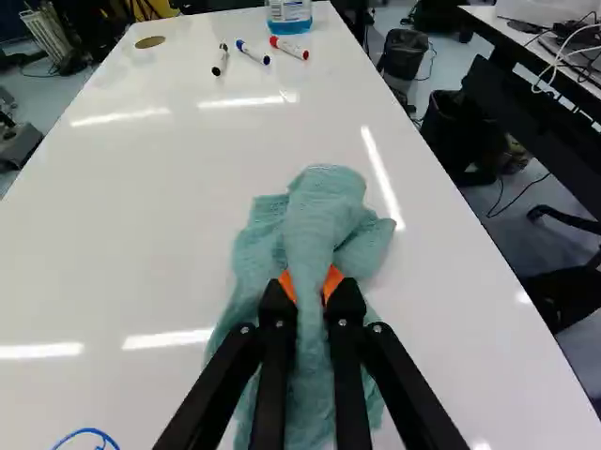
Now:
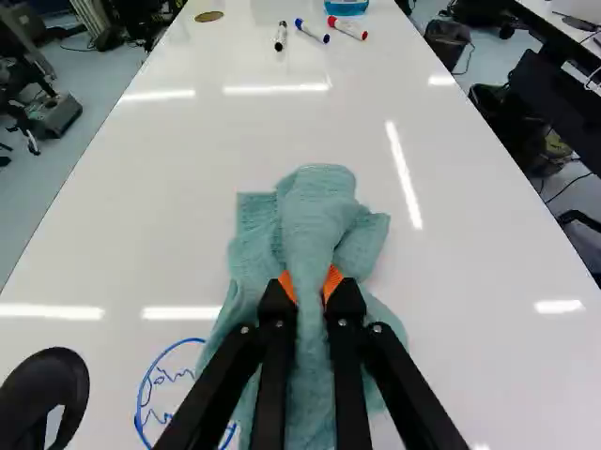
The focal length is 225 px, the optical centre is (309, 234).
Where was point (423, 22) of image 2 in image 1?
[385, 31]
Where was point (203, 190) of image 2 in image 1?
[116, 241]
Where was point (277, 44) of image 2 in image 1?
[214, 69]
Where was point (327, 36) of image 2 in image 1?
[267, 57]
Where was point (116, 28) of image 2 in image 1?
[79, 52]
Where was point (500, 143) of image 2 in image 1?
[439, 162]
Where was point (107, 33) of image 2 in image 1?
[69, 57]
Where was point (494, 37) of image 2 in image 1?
[454, 41]
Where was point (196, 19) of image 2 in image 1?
[137, 45]
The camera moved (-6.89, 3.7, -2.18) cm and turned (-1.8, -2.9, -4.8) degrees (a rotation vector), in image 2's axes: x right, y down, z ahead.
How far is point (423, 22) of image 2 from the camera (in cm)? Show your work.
Same point in image 1: (385, 31)
Lens distortion: too large to triangulate
Estimated depth ≈ 251.8 cm
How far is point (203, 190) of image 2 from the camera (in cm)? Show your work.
Same point in image 1: (116, 241)
Lens distortion: small
With the camera's turn undone = (116, 241) rotated by (1.8, 2.9, 4.8) degrees = (135, 219)
Disparity in x = 135 - 203 = -68 px
Pixels from centre = 135 - 309 = -174 px
Depth = (focal length * move right - pixels from centre * move ahead) / disparity = (225 * (-6.89) - (-174) * (-2.18)) / (-68) = (-1550.25 - 379.32) / (-68) = -1929.57 / (-68) = 28.4 cm
